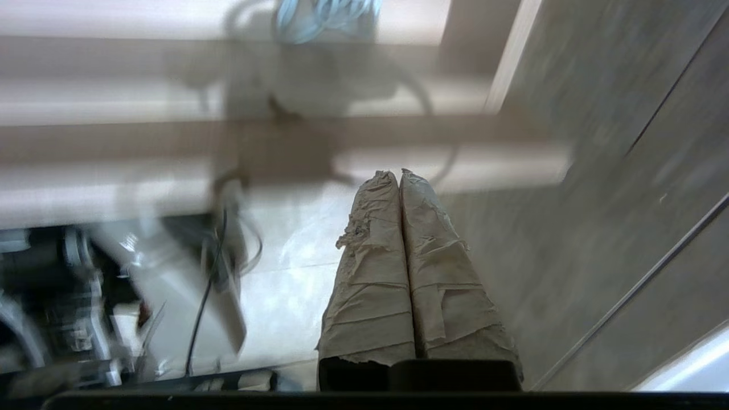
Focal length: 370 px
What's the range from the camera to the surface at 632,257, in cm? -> 34.1 centimeters
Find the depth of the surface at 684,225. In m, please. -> 0.294 meters
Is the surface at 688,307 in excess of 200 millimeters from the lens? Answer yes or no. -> yes
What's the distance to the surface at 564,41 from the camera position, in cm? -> 40.4 centimeters
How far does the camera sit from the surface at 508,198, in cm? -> 52.8 centimeters
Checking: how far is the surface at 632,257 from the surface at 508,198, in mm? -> 201 millimeters
